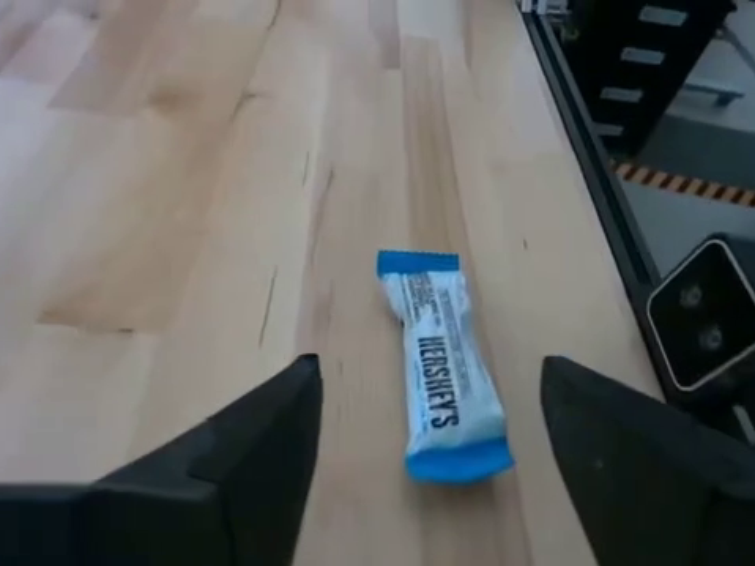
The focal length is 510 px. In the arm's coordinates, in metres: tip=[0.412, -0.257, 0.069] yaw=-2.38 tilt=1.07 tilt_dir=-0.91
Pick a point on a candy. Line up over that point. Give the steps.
Candy: pixel (440, 366)
Going straight down, the gripper lands at: (380, 485)
Offset right in the image ≈ 0.016 m
Offset up in the image ≈ 0.031 m
Image right, in the arm's axes = (cos(yaw), sin(yaw)) = (cos(-2.38), sin(-2.38)) = (-0.724, -0.690)
Image up, in the arm's axes = (-sin(yaw), cos(yaw)) = (0.690, -0.724)
Move = offset right × image right + offset up × image up = 0.016 × (-0.724, -0.690) + 0.031 × (0.690, -0.724) = (0.010, -0.033) m
New position = tip + move = (0.412, -0.257) + (0.010, -0.033) = (0.422, -0.290) m
Distance to move = √(0.010² + (-0.033)²) = 0.034 m
Lined up before moving (within 0.02 m)? 0.034 ≥ 0.02, so no
